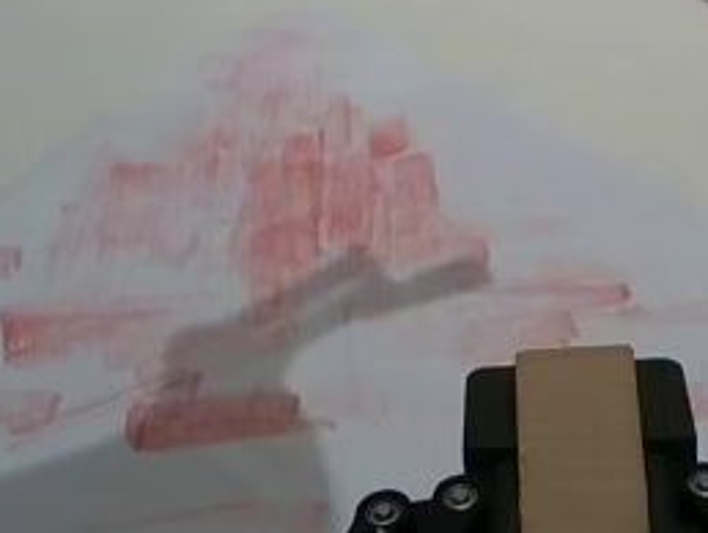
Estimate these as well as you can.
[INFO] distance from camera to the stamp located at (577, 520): 143 mm.
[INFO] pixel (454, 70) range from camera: 364 mm.
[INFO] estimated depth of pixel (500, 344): 289 mm.
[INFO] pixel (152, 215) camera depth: 329 mm.
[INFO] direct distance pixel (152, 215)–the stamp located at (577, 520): 211 mm.
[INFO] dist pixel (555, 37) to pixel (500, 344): 135 mm.
